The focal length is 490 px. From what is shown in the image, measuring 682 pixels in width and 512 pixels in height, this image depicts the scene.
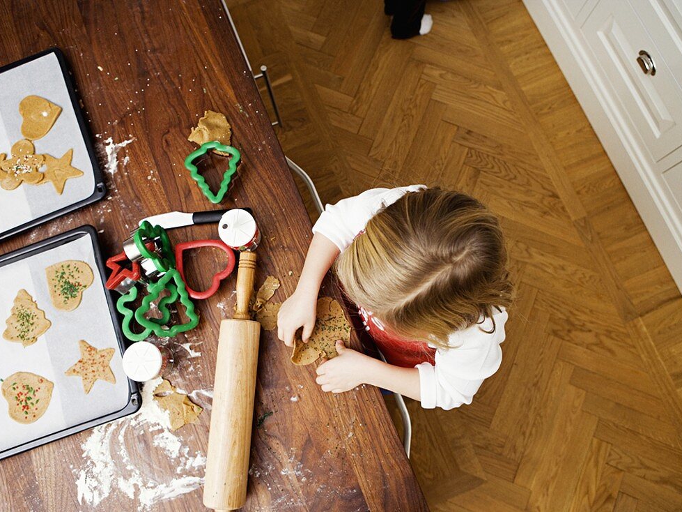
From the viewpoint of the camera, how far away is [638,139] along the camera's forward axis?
1.50 metres

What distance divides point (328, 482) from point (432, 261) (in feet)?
1.23

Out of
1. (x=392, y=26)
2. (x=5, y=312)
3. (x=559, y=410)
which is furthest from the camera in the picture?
(x=392, y=26)

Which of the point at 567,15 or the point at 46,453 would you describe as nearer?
the point at 46,453

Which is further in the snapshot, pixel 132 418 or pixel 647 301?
pixel 647 301

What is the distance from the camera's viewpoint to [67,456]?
764 mm

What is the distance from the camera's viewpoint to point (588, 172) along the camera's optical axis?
1.63m

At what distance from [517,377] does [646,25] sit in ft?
3.41

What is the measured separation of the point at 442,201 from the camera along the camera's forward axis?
679 mm

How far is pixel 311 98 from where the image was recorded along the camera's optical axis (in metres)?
1.69

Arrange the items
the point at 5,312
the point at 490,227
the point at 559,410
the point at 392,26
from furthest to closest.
the point at 392,26
the point at 559,410
the point at 5,312
the point at 490,227

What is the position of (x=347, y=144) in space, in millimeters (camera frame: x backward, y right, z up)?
(-1647, 24, 380)

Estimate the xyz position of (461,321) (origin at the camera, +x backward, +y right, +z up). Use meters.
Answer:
(-0.71, 0.18, -0.10)

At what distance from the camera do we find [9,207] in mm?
849

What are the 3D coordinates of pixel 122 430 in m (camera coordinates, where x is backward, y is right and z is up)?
(-0.77, -0.34, -0.27)

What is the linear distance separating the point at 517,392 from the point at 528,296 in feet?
0.98

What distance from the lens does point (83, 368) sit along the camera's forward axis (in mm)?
774

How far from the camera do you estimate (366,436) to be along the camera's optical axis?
2.46 ft

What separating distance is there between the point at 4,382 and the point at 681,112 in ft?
5.44

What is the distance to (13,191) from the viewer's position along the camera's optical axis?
2.80ft

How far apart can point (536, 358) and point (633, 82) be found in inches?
34.4

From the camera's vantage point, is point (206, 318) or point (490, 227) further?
point (206, 318)

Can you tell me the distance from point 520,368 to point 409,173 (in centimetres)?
71
